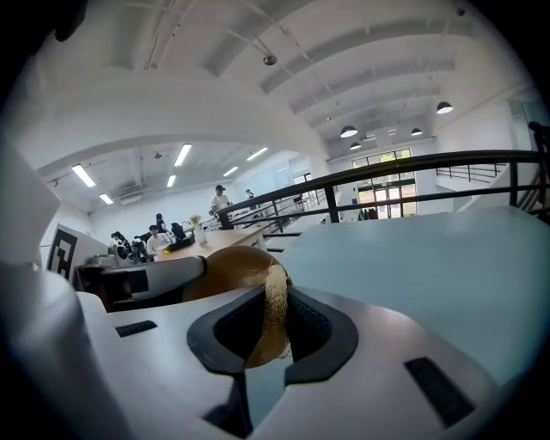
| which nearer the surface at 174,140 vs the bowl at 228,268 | bowl at 228,268 |
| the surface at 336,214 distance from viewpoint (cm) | 83.1 |
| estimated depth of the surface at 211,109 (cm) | 171.9 |
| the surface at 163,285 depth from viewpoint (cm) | 9.2 |
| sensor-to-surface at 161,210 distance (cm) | 404.5 |
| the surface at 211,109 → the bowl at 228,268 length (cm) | 276.1 |
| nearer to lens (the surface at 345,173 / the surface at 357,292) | surface at 357,292 |
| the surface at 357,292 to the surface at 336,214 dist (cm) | 67.2 |
